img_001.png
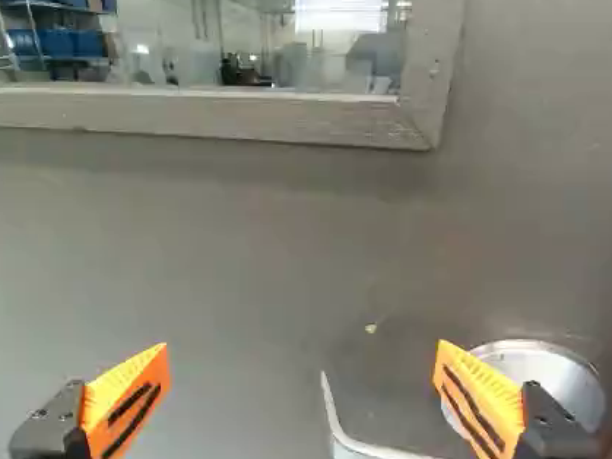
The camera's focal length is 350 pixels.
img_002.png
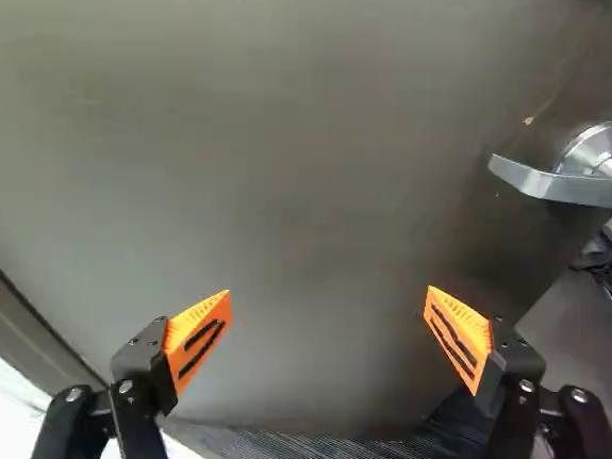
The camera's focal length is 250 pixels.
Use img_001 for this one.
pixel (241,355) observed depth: 263 millimetres
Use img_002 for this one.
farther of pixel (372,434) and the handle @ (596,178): pixel (372,434)
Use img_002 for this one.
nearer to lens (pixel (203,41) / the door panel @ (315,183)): pixel (203,41)
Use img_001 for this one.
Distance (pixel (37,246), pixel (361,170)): 269 millimetres
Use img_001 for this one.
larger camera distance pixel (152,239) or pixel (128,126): pixel (152,239)
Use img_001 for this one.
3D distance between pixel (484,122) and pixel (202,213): 162 millimetres
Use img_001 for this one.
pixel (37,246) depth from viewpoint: 280 millimetres
